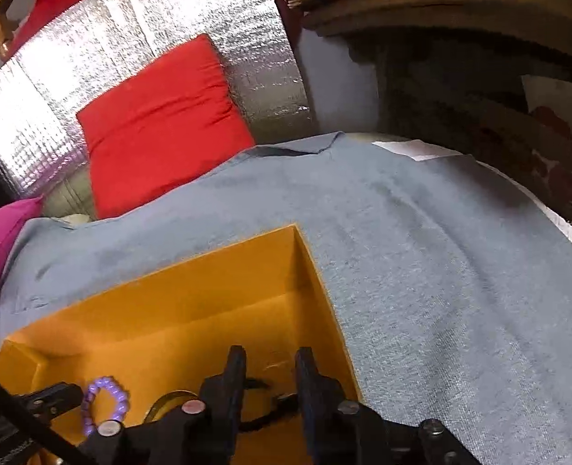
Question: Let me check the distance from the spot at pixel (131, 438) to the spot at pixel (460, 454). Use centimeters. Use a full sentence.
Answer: Going straight from the spot at pixel (131, 438) to the spot at pixel (460, 454) covers 8.9 cm.

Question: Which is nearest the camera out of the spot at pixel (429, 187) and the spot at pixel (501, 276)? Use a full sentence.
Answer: For the spot at pixel (429, 187) versus the spot at pixel (501, 276), closer to the camera is the spot at pixel (501, 276).

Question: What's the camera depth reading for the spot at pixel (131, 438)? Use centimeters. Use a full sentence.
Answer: The distance between the lens and the spot at pixel (131, 438) is 5.3 cm.

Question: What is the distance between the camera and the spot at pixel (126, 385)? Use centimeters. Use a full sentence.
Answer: The distance from the camera to the spot at pixel (126, 385) is 17.7 cm.

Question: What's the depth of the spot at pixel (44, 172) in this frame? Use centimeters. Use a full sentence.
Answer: Along the camera's viewing axis, the spot at pixel (44, 172) is 63.8 cm out.

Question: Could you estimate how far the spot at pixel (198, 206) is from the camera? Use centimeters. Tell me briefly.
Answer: The spot at pixel (198, 206) sits 38.2 cm from the camera.

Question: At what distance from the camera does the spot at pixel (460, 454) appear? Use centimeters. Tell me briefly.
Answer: The depth of the spot at pixel (460, 454) is 4.2 cm.

